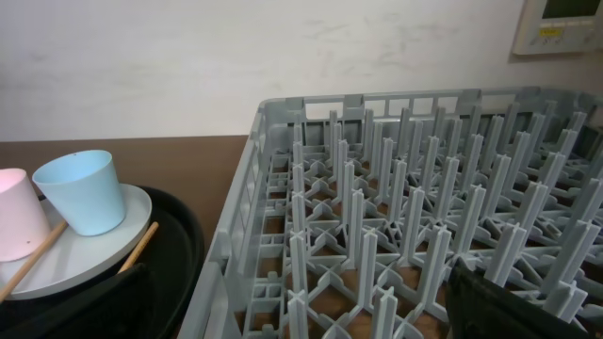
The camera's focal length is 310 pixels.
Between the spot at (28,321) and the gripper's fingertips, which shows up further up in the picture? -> the gripper's fingertips
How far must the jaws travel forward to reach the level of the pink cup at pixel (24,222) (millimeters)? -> 197mm
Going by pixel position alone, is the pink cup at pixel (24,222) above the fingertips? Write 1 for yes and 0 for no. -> 1
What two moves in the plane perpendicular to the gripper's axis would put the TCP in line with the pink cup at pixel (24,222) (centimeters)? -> 29.6cm to the left, then 11.7cm down
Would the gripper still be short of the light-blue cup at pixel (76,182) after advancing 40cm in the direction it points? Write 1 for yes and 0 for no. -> 0
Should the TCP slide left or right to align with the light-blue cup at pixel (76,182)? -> left
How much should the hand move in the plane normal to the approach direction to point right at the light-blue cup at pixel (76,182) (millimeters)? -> 232mm to the left, then 73mm down
